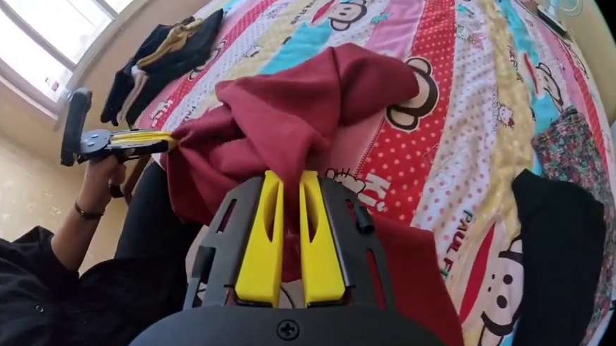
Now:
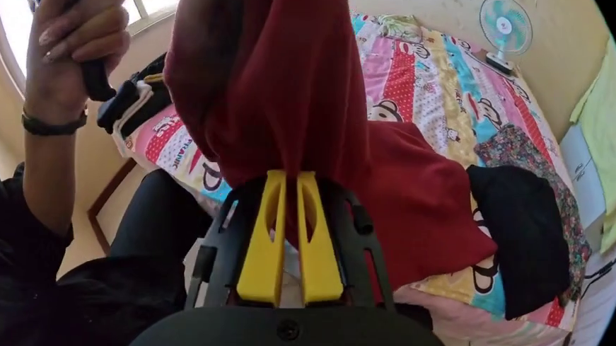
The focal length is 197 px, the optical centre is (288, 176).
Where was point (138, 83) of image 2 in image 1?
[133, 70]
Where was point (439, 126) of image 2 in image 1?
[488, 99]
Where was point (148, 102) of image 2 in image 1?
[145, 87]
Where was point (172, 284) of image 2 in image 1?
[172, 281]
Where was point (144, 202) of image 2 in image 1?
[143, 200]
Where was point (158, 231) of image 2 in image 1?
[155, 230]
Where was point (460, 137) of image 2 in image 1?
[514, 120]
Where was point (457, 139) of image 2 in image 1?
[510, 122]
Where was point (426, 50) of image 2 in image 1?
out of view
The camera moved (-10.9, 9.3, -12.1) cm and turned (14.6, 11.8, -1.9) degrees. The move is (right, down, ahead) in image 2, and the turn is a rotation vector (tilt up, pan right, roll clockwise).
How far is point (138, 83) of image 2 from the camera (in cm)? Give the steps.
Match in image 1: (133, 70)
Lens distortion: too large to triangulate
Estimated depth ≈ 72.3 cm
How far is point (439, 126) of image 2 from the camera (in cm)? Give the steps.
Match in image 1: (488, 99)
Lens distortion: too large to triangulate
Estimated depth ≈ 51.6 cm
